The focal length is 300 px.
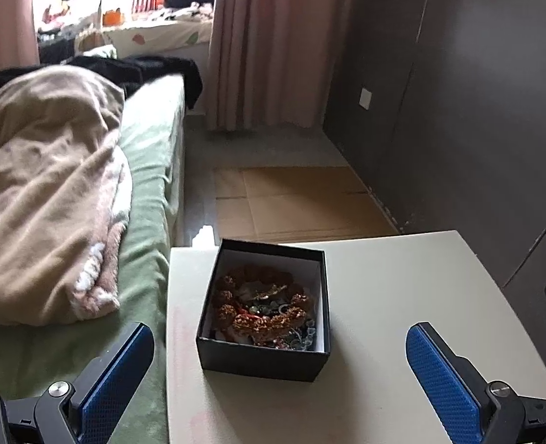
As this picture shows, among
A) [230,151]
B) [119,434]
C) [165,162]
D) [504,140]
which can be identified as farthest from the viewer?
[230,151]

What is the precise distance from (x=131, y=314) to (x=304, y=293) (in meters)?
0.184

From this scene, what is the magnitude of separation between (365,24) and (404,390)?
151.1 centimetres

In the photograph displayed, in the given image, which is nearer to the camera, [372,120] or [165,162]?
[165,162]

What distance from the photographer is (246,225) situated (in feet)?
3.570

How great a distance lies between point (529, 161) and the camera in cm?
53.9

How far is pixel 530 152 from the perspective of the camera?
531 millimetres

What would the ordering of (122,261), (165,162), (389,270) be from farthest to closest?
1. (165,162)
2. (389,270)
3. (122,261)

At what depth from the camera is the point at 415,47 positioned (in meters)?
0.902

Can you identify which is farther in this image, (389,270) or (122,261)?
(389,270)

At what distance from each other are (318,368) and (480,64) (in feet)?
2.991

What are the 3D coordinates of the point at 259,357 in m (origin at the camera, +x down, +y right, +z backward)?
(0.105, -0.011, -0.217)

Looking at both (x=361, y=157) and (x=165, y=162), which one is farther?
(x=361, y=157)

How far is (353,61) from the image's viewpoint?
4.430ft

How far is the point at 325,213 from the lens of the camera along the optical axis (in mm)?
1186

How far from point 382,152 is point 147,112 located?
0.942 metres

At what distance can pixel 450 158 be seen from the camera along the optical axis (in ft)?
2.733

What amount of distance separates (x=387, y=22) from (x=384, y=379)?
4.371 ft

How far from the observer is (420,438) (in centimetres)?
19.9

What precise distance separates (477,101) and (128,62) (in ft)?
3.836

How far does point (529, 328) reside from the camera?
1.737 feet

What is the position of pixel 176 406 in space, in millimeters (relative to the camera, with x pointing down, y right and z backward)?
(155, -83, -212)

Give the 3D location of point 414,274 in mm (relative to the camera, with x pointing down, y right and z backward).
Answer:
(68, 186, -362)
